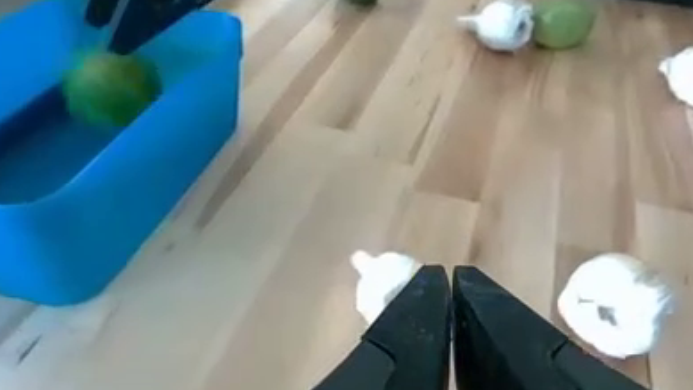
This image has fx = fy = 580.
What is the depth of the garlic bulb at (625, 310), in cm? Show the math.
Physical size ≈ 4.0 cm
Endpoints: (575, 274), (657, 334)
Apparent size = √((657 - 575)² + (334 - 274)²) = 102 px
Depth = focal length × physical size / apparent size = 580 × 4.0 / 102 = 22.7 cm
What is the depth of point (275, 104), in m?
0.395
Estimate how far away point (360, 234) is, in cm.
30.2
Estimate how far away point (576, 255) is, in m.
0.299
